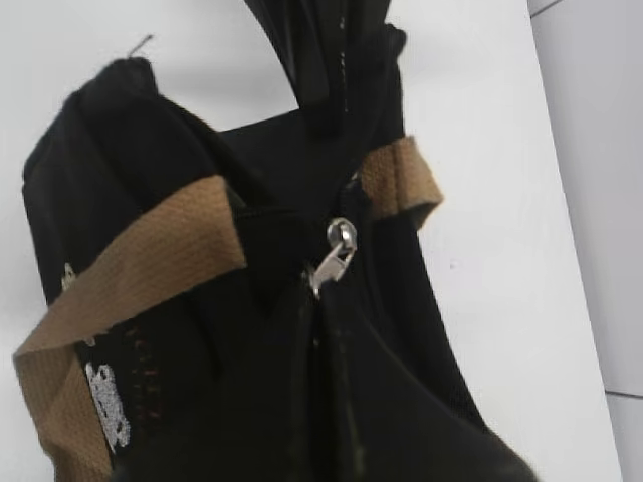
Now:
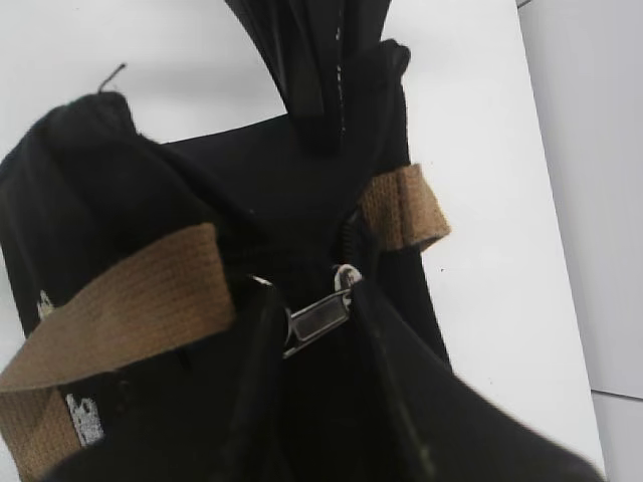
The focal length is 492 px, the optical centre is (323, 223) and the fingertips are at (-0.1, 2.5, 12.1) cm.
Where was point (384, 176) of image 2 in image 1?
[381, 149]
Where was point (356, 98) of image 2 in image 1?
[357, 81]
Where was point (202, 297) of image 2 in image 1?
[214, 240]
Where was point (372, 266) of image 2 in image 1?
[366, 229]
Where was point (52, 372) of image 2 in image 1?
[76, 329]
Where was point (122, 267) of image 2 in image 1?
[141, 221]
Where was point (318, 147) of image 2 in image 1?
[325, 130]
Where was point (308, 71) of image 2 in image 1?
[315, 58]
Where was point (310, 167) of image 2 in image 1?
[317, 148]
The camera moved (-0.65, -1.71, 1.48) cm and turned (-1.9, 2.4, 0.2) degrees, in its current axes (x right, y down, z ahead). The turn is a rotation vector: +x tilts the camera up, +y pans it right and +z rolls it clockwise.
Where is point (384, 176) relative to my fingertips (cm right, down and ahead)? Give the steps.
Same point in image 1: (381, 149)
Lens distortion: small
With the camera's turn undone = (381, 149) rotated by (1.9, -2.4, -0.2) degrees = (360, 132)
Disparity in y = 132 - 176 = -44 px
Pixels from centre = 132 - 223 = -91 px
Depth = (focal length * move down - pixels from centre * move ahead) / disparity = (492 * (-1.71) - (-91) * 1.48) / (-44) = (-841.32 - (-134.68)) / (-44) = -706.64 / (-44) = 16.1 cm
Right of the camera = (x - centre x) * depth / focal length = (384 - 323) * 16.1 / 492 = 2.0 cm
Down from the camera = (y - centre y) * depth / focal length = (176 - 223) * 16.1 / 492 = -1.5 cm
From the fingertips = (right, down, depth) - fingertips = (2.0, -1.5, 16.1) - (-0.1, 2.5, 12.1) = (2.1, -4.0, 4.0) cm
Between the fingers? no
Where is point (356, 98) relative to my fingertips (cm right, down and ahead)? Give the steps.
Same point in image 1: (357, 81)
Lens distortion: small
With the camera's turn undone = (357, 81) rotated by (1.9, -2.4, -0.2) degrees = (336, 63)
Disparity in y = 63 - 98 = -35 px
Pixels from centre = 63 - 223 = -160 px
Depth = (focal length * move down - pixels from centre * move ahead) / disparity = (492 * (-1.71) - (-160) * 1.48) / (-35) = (-841.32 - (-236.8)) / (-35) = -604.52 / (-35) = 17.3 cm
Right of the camera = (x - centre x) * depth / focal length = (356 - 323) * 17.3 / 492 = 1.2 cm
Down from the camera = (y - centre y) * depth / focal length = (98 - 223) * 17.3 / 492 = -4.4 cm
From the fingertips = (right, down, depth) - fingertips = (1.2, -4.4, 17.3) - (-0.1, 2.5, 12.1) = (1.3, -6.9, 5.2) cm
Between the fingers? no
